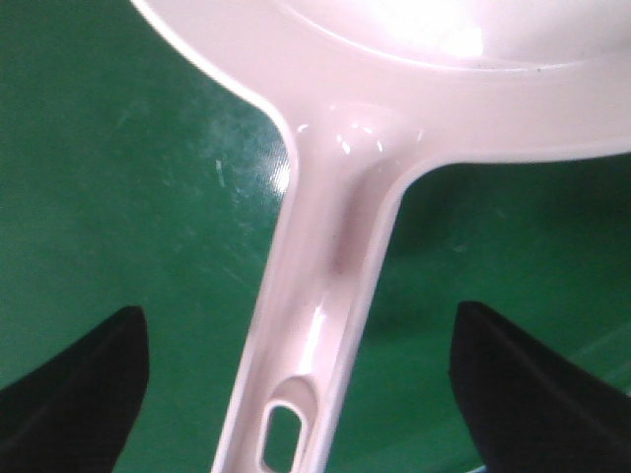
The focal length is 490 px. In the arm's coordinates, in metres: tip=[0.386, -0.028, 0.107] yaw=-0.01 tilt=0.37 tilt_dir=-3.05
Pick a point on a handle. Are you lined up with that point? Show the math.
Handle: at (336, 221)
Where the gripper would land: (315, 315)
Error right in the image ≈ 0.003 m
Error up in the image ≈ 0.024 m
Image right, in the arm's axes = (cos(yaw), sin(yaw)) = (cos(-0.01), sin(-0.01)) = (1.000, -0.010)
Image up, in the arm's axes = (-sin(yaw), cos(yaw)) = (0.010, 1.000)
Move = error right × image right + error up × image up = 0.003 × (1.000, -0.010) + 0.024 × (0.010, 1.000) = (0.003, 0.024) m
New position = tip + move = (0.386, -0.028) + (0.003, 0.024) = (0.389, -0.004) m
Distance to move = √(0.003² + 0.024²) = 0.024 m
Lined up (within 0.02 m)? 0.024 ≥ 0.02, so no
